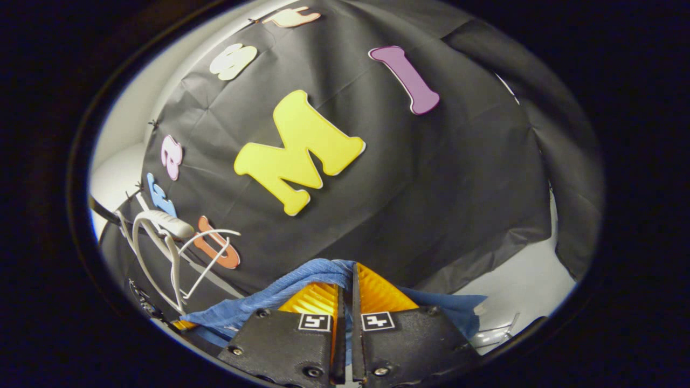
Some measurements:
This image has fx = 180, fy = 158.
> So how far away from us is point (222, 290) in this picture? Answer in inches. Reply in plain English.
It's 28.1 inches away.
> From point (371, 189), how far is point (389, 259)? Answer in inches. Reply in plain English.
Straight line: 14.1 inches.
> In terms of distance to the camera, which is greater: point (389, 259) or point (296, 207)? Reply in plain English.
Point (389, 259), by depth.
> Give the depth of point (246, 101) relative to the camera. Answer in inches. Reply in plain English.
Maybe 15.4 inches.
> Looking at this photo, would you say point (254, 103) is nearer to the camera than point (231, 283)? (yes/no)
Yes
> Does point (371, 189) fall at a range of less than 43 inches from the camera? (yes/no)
Yes
